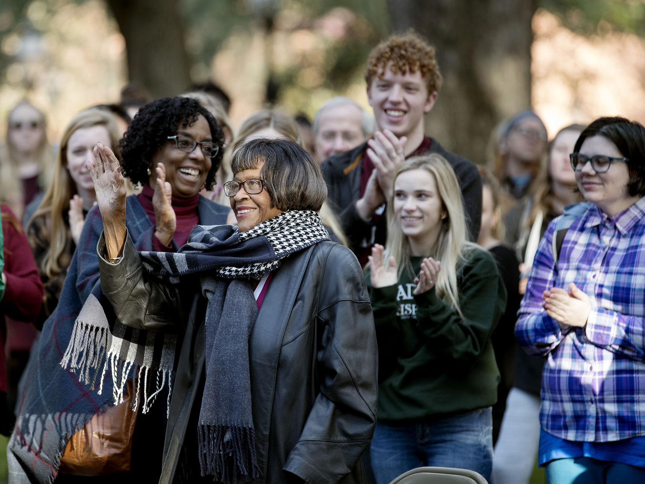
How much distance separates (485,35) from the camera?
56.7 ft

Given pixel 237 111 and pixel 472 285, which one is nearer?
pixel 472 285

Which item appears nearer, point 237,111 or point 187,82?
point 187,82

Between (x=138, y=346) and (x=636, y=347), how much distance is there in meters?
2.08

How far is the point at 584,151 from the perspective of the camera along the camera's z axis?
691 cm

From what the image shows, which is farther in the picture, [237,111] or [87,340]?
[237,111]

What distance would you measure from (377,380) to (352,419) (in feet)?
0.62

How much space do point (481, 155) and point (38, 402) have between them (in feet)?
37.5

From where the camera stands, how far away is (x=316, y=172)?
5.93 metres

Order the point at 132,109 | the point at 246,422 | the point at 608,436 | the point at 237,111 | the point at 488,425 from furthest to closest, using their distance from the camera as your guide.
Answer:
the point at 237,111 → the point at 132,109 → the point at 488,425 → the point at 608,436 → the point at 246,422

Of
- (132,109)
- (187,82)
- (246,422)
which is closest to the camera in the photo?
(246,422)

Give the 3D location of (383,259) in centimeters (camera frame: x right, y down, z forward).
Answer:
(32, 9, 781)

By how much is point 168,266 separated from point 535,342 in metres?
2.08

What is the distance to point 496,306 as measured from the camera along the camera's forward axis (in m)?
7.66

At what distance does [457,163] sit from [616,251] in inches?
81.5

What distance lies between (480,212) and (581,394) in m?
2.17

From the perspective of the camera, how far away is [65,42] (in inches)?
1513

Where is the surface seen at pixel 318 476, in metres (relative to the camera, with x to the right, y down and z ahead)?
(-0.01, 0.81, 5.13)

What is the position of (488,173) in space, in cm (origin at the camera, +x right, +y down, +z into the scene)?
(119, -49, 1072)

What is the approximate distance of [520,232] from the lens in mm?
10857

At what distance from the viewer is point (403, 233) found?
802cm

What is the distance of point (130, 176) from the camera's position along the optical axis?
7.10 meters

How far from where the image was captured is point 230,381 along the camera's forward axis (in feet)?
17.2
